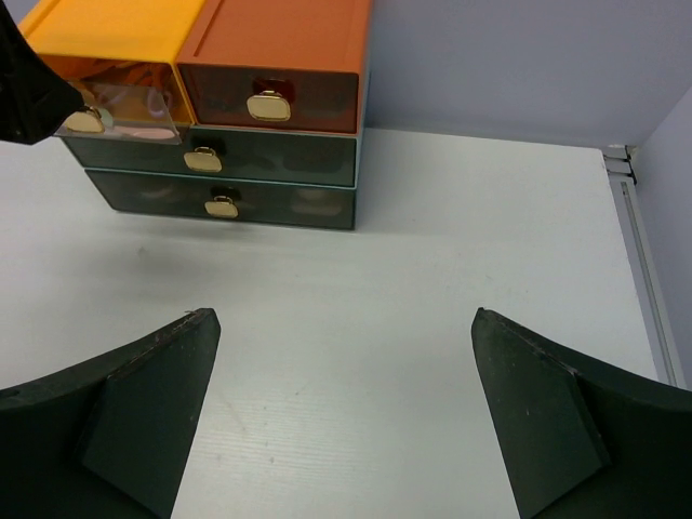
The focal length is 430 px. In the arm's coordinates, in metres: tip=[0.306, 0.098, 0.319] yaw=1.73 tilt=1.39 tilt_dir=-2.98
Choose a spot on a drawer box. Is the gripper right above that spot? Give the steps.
Drawer box: pixel (270, 64)
Going straight down, the gripper lands at: (346, 444)
Error right in the image ≈ -0.064 m
Error up in the image ≈ 0.273 m
Image right, in the arm's axes = (cos(yaw), sin(yaw)) = (cos(1.73), sin(1.73)) = (-0.159, 0.987)
Image up, in the arm's axes = (-sin(yaw), cos(yaw)) = (-0.987, -0.159)
Move = error right * image right + error up * image up = -0.064 * (-0.159, 0.987) + 0.273 * (-0.987, -0.159) = (-0.259, -0.107) m
Target = tip + move = (0.306, 0.098) + (-0.259, -0.107) = (0.047, -0.009) m
Length of the move = sqrt((-0.259)^2 + (-0.107)^2) = 0.280 m
Lined up (within 0.02 m)? 0.280 >= 0.02, so no
